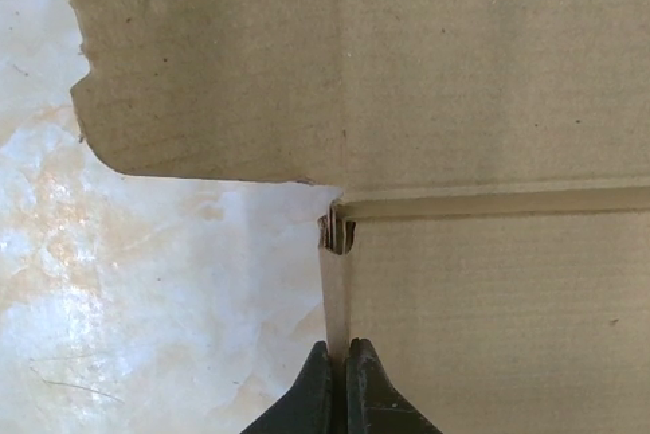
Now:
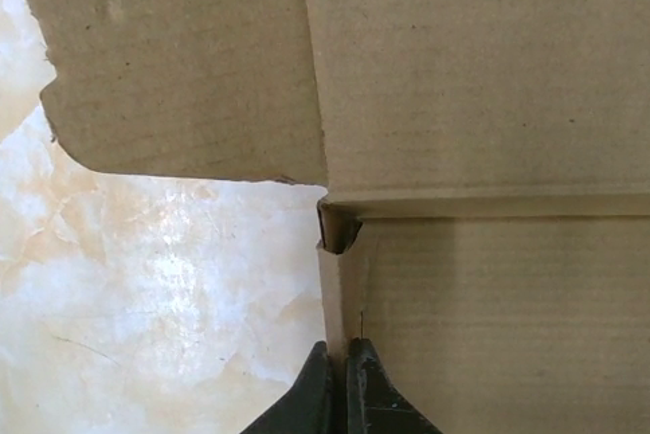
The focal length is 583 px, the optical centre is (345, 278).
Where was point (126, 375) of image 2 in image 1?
[131, 412]
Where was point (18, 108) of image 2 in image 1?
out of view
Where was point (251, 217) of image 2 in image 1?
[260, 234]
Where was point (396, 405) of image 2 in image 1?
on the gripper
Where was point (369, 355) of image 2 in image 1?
on the gripper
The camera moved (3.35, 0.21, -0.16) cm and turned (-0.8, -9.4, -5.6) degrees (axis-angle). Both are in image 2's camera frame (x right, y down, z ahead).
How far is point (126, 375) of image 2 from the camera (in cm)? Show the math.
Same point in image 1: (131, 412)
Lens distortion: small
Without the rotation = (131, 412) rotated by (0.8, 9.4, 5.6) degrees = (224, 382)
Parallax in x = 224 - 126 = 98 px
Pixels from centre = 224 - 345 = -121 px
Depth = (focal length * move right - pixels from centre * move ahead) / parallax = (583 * 3.35 - (-121) * (-0.16)) / 98 = (1953.05 - 19.36) / 98 = 1933.69 / 98 = 19.7 cm
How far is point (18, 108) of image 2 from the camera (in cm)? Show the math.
Same point in image 1: out of view, so can't triangulate
Estimated depth: about 18.1 cm
